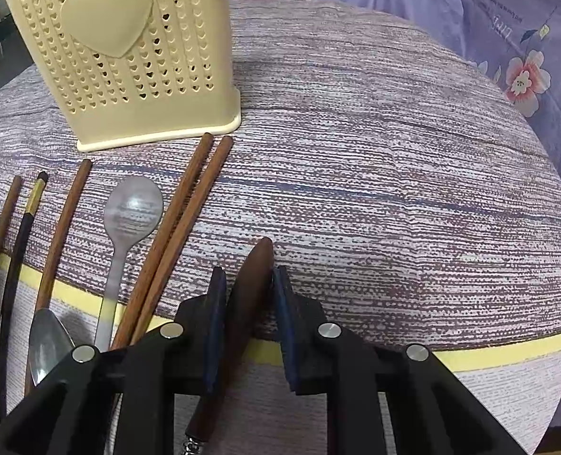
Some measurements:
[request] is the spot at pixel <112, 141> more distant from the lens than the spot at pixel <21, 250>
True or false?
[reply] true
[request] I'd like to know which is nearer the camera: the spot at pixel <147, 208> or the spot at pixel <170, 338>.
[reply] the spot at pixel <170, 338>
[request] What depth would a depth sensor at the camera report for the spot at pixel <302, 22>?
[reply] roughly 0.329 metres
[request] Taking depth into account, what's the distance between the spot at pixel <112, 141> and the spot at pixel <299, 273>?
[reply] roughly 0.162 metres
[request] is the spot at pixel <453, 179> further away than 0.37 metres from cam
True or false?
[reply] false
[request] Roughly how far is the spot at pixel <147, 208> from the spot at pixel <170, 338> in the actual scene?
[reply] roughly 0.100 metres
